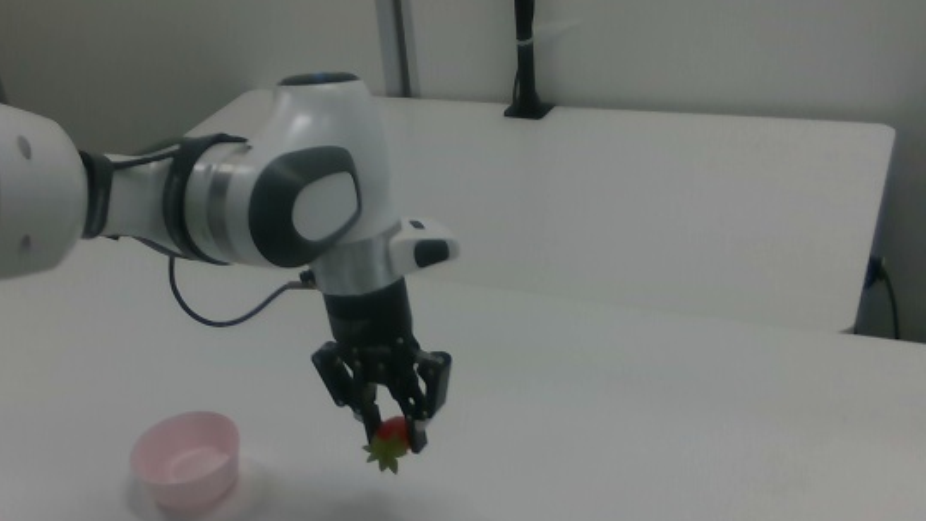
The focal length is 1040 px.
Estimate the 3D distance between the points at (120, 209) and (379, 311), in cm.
23.4
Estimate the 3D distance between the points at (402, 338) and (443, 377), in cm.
5.4
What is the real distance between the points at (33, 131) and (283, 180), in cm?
20.5
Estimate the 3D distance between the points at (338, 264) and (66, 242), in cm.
28.2
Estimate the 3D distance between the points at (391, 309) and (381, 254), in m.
0.055
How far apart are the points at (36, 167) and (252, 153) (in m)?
0.212
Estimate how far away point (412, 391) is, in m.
0.951
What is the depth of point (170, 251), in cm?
86.0
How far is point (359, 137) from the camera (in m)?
0.830
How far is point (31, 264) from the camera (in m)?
0.625
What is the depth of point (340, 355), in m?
0.961
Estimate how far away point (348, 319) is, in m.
0.900
